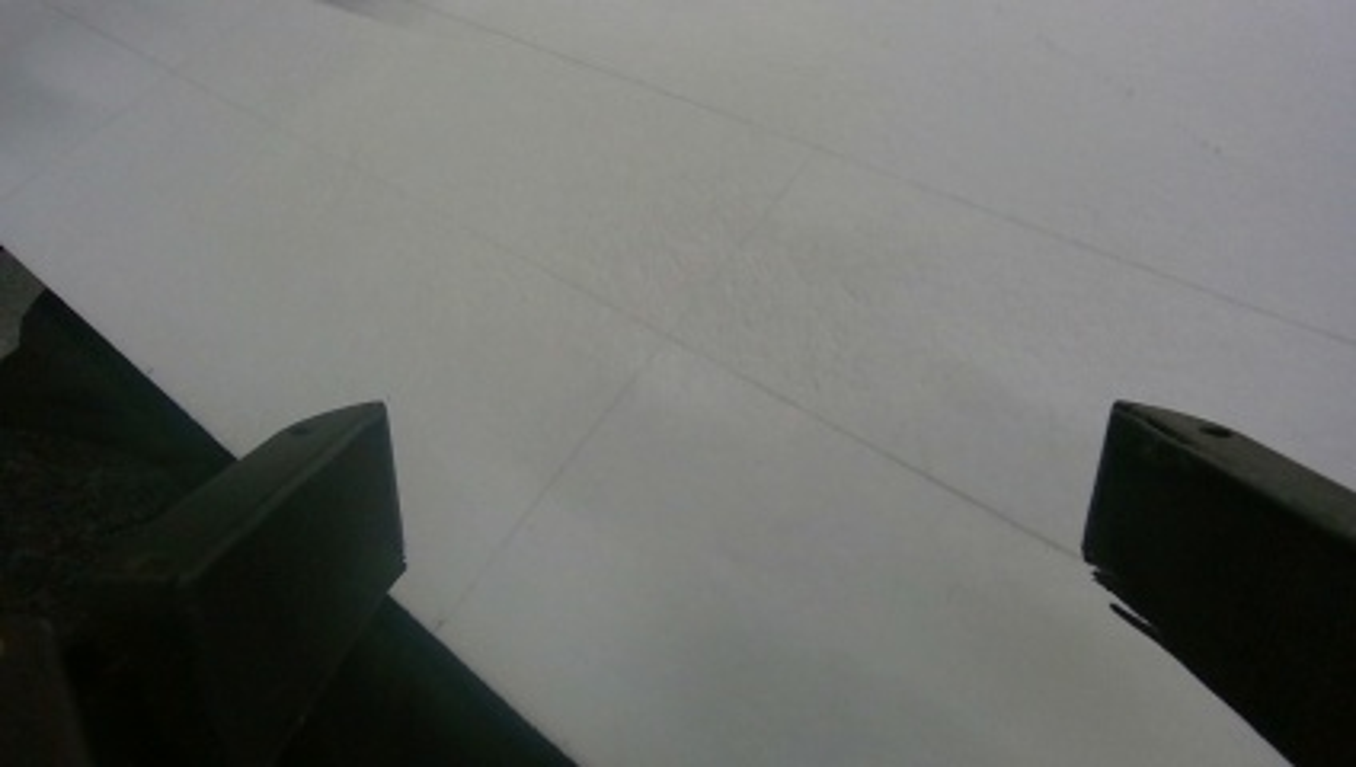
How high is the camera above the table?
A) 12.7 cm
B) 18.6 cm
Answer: B) 18.6 cm
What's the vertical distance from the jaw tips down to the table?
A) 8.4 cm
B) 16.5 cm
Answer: A) 8.4 cm
